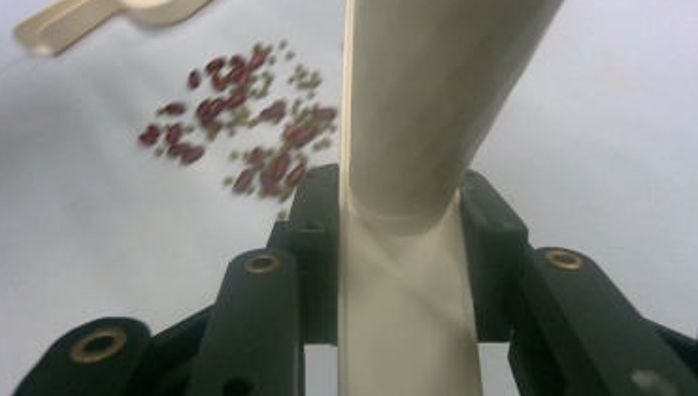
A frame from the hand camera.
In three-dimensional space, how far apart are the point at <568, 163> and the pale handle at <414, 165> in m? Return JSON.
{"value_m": 0.158}

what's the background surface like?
a plain white surface

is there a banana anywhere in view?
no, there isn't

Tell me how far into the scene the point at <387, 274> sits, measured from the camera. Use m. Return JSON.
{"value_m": 0.083}

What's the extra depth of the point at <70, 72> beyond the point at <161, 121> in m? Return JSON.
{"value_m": 0.053}

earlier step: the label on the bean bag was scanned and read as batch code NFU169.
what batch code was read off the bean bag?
NFU169

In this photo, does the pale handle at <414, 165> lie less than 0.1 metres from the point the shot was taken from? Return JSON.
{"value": true}

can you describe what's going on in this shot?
a dark gripper is holding a cream-coloured object that's very close to the camera. beyond it, dark red beans and small greenish ones are scattered on a white surface. part of another pale object, a bit like a scoop or spoon, shows at the top left.

